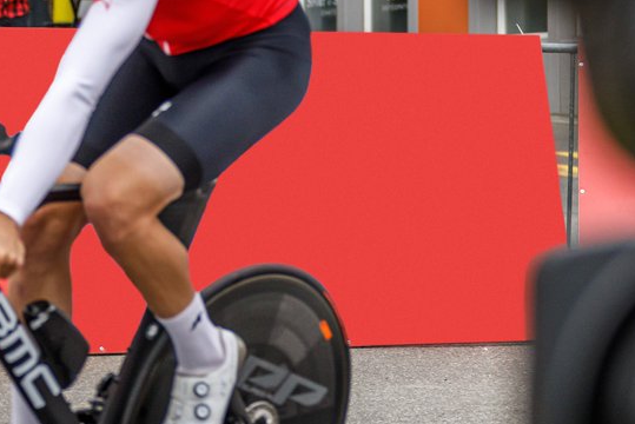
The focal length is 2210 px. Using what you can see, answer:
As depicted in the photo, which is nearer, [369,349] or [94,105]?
[94,105]

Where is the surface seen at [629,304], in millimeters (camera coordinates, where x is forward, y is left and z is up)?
(1687, -239, -71)

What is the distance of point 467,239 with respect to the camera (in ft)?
32.5

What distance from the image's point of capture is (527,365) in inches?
69.6

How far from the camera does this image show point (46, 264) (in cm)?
468

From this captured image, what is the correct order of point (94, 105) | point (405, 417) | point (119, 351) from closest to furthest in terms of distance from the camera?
point (94, 105) < point (405, 417) < point (119, 351)

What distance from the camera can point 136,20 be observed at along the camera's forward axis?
4.45 meters

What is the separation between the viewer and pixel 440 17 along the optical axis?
85.8 feet

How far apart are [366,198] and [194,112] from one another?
5.06 m

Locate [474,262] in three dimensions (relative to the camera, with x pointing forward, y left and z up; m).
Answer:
(9.88, -0.70, -0.22)

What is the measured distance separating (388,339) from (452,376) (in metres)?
1.00

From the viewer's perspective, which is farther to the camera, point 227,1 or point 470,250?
point 470,250

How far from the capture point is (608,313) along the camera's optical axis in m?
1.68

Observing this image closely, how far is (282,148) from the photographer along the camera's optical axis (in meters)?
9.71

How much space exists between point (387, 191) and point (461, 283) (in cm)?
53

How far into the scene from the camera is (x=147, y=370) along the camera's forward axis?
4.77 meters

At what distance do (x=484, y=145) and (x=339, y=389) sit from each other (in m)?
4.90

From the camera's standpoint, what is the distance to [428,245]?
9824 millimetres

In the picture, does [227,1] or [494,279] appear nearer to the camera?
[227,1]

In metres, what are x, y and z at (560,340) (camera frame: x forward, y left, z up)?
(1.70, -0.19, -0.10)

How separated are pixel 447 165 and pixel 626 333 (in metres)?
8.26

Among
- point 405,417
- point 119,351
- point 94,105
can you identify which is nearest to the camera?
point 94,105

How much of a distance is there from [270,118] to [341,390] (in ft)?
2.32
